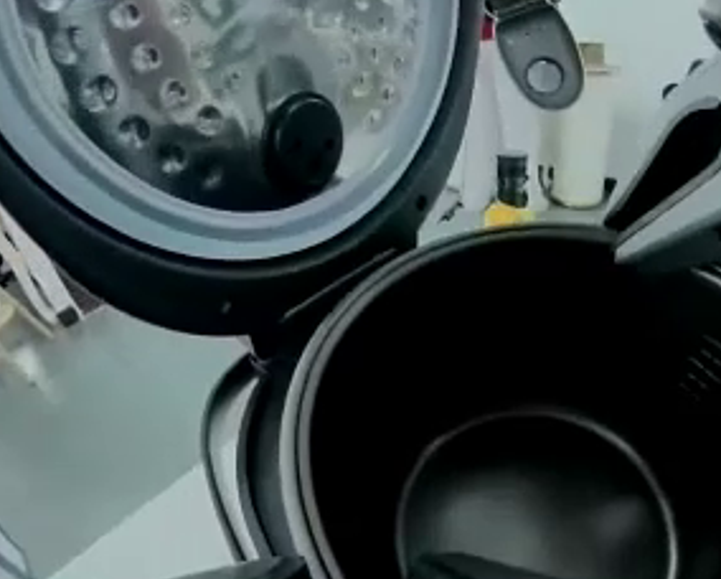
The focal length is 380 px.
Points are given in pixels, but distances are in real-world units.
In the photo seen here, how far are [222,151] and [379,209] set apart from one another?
9.6 cm

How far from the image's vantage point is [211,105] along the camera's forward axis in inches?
5.56

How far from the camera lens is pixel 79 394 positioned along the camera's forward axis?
1285 mm

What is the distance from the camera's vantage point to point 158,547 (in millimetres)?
270

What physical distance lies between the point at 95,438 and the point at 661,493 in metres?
1.49

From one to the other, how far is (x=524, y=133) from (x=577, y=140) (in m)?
0.41

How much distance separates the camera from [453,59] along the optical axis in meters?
0.22

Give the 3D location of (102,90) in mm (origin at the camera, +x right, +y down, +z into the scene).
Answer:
(-82, -68, 109)

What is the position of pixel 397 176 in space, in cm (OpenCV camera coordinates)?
(2.1, -6.6, 22.4)

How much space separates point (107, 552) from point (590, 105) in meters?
2.40

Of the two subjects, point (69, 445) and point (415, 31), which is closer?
point (415, 31)

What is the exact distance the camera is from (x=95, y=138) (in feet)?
0.36

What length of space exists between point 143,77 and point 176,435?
3.986ft

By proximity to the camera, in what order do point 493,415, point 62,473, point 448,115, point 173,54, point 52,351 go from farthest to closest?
point 52,351
point 62,473
point 448,115
point 493,415
point 173,54

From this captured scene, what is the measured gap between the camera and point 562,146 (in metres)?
1.96

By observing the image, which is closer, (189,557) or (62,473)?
(189,557)

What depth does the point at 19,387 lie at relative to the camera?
54.29 inches

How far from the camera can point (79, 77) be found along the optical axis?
0.10 m

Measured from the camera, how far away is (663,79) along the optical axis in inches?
66.54

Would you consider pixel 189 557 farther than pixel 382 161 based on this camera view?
Yes

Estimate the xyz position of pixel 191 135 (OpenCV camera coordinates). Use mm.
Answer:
(-63, -61, 140)

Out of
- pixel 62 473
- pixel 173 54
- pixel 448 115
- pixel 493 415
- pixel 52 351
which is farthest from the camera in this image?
pixel 52 351

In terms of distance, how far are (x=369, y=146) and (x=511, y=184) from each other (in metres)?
0.26
